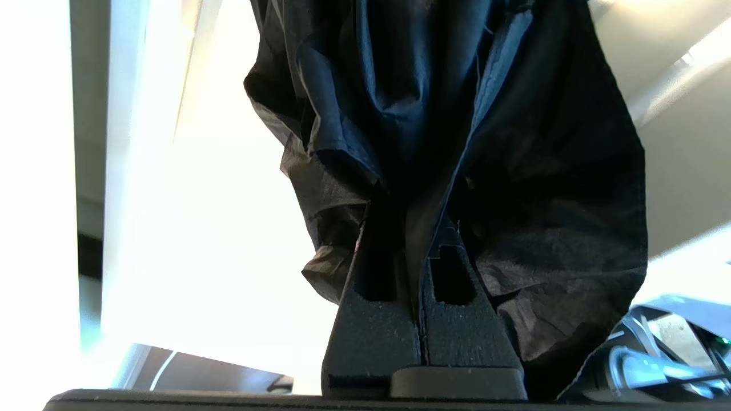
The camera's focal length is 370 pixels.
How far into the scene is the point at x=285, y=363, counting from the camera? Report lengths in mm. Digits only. 414
